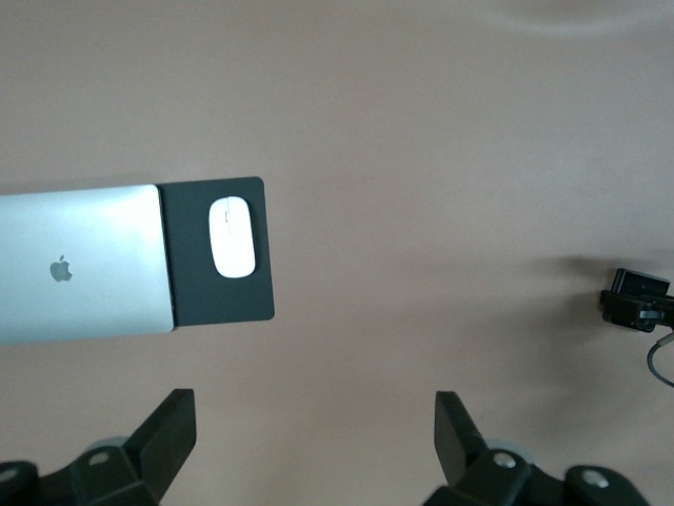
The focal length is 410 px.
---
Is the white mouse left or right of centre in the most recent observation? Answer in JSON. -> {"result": "left"}
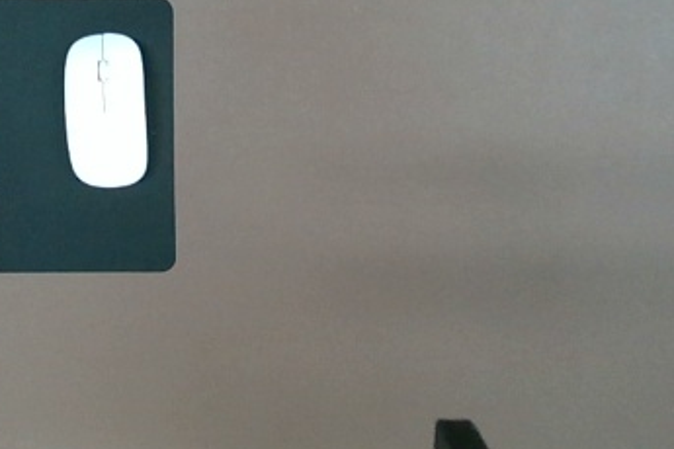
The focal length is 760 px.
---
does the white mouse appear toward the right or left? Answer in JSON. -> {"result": "left"}
